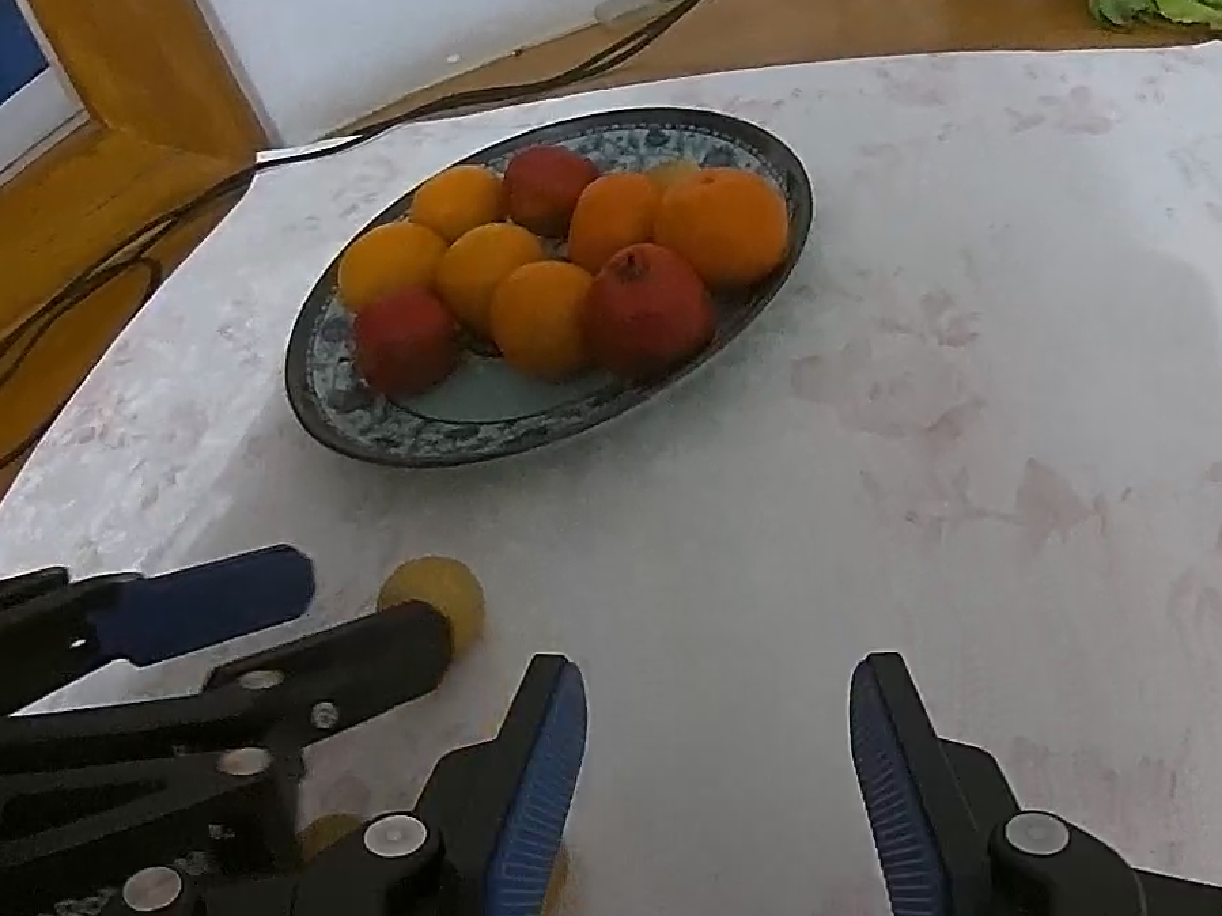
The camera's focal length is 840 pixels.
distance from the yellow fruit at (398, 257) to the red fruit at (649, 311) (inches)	4.0
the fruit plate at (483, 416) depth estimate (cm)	22.4
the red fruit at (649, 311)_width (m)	0.032
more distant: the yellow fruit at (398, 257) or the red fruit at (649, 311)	yellow fruit
